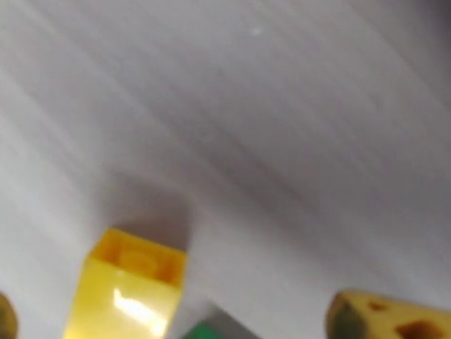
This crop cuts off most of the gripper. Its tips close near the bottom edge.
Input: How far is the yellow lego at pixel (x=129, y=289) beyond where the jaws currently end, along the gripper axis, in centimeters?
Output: 2.2 cm
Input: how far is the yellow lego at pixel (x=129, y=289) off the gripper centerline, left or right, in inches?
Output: left by 0.7 in
